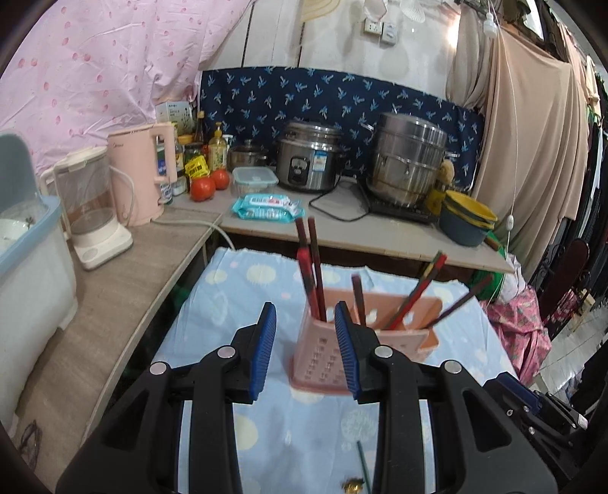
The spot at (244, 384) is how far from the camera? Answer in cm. approx. 6.5 cm
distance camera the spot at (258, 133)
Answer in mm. approx. 1026 mm
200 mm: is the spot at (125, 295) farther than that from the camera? yes
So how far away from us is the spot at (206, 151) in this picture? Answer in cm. approx. 86.7 cm
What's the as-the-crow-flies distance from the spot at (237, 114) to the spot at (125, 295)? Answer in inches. approx. 38.6 in
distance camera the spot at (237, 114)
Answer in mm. approx. 966 mm
